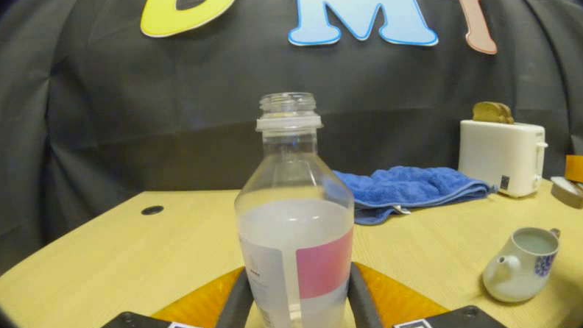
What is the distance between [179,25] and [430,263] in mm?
755

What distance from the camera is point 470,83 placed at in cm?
47.1

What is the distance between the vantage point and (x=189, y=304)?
88 millimetres

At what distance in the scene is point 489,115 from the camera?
16.74 inches

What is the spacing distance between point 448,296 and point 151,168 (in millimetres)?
702

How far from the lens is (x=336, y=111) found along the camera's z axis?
51.0 cm

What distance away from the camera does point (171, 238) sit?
35.0cm

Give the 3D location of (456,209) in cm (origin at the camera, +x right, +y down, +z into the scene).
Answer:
(30.9, 9.6, 35.7)

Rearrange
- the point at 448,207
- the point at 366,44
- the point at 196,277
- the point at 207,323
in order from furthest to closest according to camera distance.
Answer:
1. the point at 366,44
2. the point at 448,207
3. the point at 196,277
4. the point at 207,323

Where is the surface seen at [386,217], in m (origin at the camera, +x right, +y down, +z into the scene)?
(0.159, 0.101, 0.360)

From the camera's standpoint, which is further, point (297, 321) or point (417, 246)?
point (417, 246)

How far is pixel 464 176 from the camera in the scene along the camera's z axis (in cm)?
41.5

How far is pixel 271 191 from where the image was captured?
10.2 centimetres

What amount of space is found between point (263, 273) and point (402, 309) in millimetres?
69

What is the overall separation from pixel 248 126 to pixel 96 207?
628mm

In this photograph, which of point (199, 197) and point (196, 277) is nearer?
point (196, 277)

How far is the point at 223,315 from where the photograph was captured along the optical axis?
83 millimetres

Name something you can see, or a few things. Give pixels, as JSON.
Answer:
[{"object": "lid", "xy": [570, 192]}, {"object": "uncapped clear water bottle", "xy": [296, 244]}, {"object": "white teapot", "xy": [517, 265]}]
